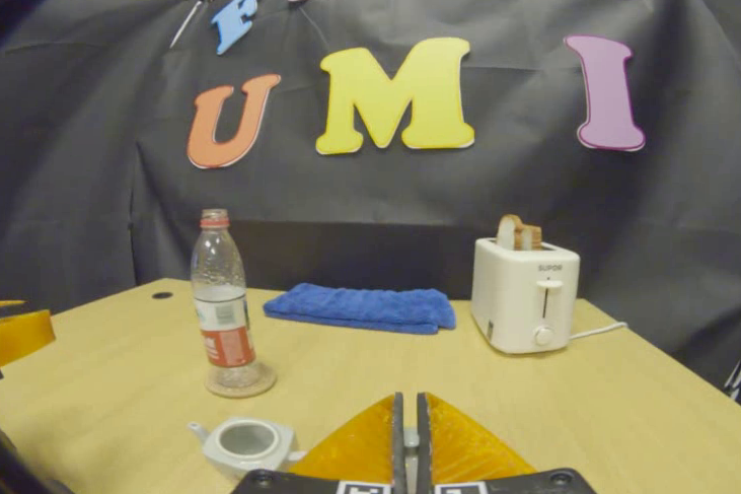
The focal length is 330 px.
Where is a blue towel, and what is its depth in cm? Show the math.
Pixel: (413, 311)
Edge pixels: (265, 304), (454, 312)
Span in the image = √((454 - 265)² + (312 - 304)²) = 189 px
Actual span ≈ 37.0 cm
Distance from the camera = focal length · actual span / span in the image = 330 · 37.0 / 189 = 64.6 cm
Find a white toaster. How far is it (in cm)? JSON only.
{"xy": [525, 278], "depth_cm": 43.6}
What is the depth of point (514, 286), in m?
0.45
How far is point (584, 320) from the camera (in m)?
0.58
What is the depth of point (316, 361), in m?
0.45
